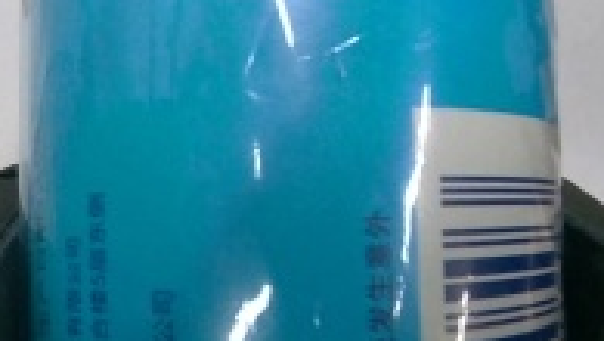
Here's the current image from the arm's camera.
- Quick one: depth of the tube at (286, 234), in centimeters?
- Close to 6.4 cm.
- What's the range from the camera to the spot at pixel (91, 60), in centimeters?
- Its depth is about 6.9 cm.
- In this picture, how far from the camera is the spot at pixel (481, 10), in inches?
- 2.9 in or so.
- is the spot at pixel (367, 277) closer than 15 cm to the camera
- yes
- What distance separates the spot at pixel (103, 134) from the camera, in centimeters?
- About 6.8 cm.
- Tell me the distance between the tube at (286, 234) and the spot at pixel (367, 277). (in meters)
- I get 0.009 m.
